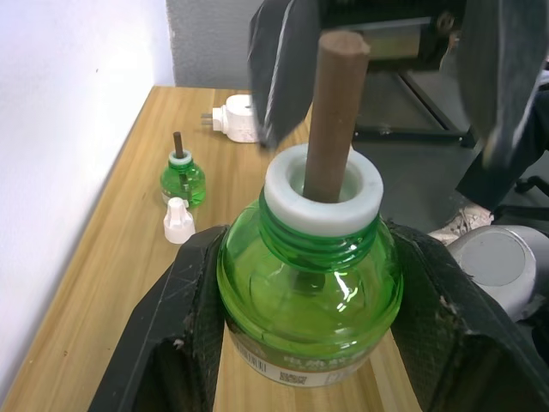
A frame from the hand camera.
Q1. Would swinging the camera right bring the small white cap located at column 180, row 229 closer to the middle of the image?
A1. no

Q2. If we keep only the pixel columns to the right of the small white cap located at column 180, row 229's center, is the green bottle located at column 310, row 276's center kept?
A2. yes

